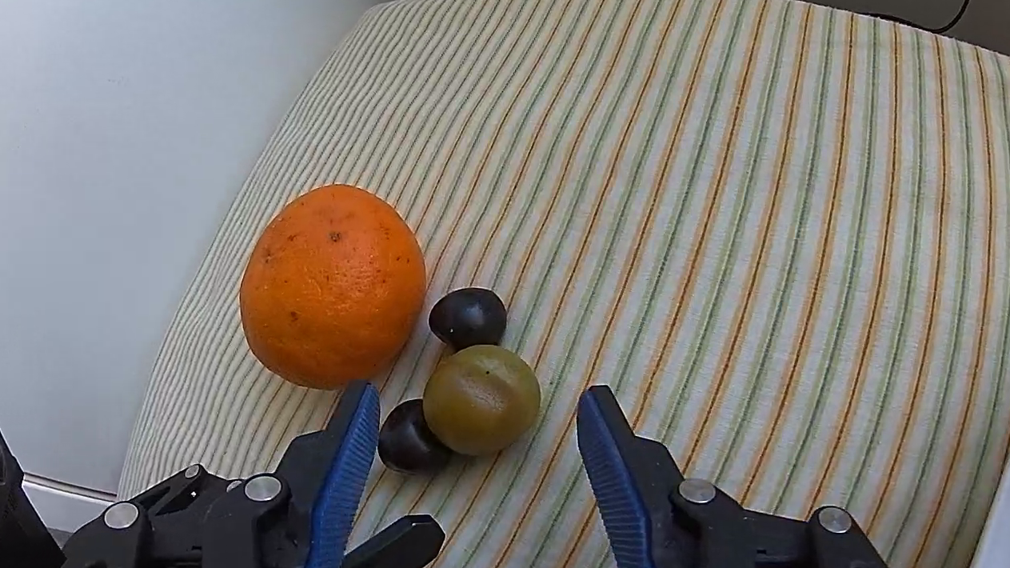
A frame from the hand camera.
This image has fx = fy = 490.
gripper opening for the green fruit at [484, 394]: 3 cm
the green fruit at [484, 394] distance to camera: 13 cm
